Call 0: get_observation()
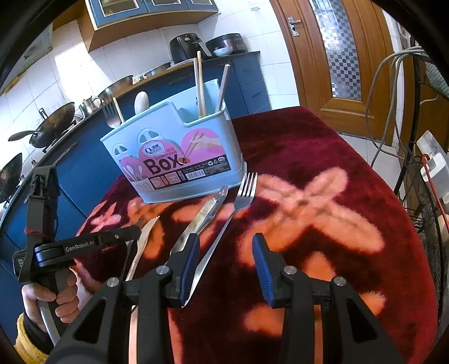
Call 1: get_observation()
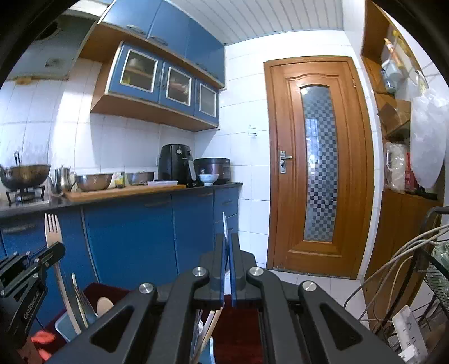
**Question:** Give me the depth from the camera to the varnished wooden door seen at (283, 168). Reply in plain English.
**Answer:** The varnished wooden door seen at (283, 168) lies at roughly 1344 mm from the camera.

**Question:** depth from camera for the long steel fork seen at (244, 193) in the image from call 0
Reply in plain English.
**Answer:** The distance from the camera to the long steel fork seen at (244, 193) in the image from call 0 is 219 mm.

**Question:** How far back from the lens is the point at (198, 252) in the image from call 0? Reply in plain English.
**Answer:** The camera sees the point at (198, 252) in the image from call 0 at a depth of 111 mm.

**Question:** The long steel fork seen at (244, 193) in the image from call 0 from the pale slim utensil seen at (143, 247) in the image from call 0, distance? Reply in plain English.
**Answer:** The segment joining the long steel fork seen at (244, 193) in the image from call 0 and the pale slim utensil seen at (143, 247) in the image from call 0 has a length of 149 mm.

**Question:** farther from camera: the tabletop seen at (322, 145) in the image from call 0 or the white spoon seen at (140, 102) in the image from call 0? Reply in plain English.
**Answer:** Of the tabletop seen at (322, 145) in the image from call 0 and the white spoon seen at (140, 102) in the image from call 0, the more distant from the viewpoint is the tabletop.

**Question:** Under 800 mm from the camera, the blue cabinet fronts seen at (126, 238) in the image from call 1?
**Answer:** yes

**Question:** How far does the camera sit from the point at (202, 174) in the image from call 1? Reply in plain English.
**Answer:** The point at (202, 174) in the image from call 1 appears at a camera distance of 1384 mm.

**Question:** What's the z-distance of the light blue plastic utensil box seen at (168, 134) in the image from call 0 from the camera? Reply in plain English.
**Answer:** Looking through the camera, the light blue plastic utensil box seen at (168, 134) in the image from call 0 is about 191 mm away.

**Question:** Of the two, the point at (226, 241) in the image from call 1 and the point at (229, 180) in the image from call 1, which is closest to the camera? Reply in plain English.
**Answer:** In the depth comparison of the point at (226, 241) in the image from call 1 and the point at (229, 180) in the image from call 1, the closer one is the point at (226, 241) in the image from call 1.

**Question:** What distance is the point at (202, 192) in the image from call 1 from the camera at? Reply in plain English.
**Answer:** The camera sees the point at (202, 192) in the image from call 1 at a depth of 1099 mm.

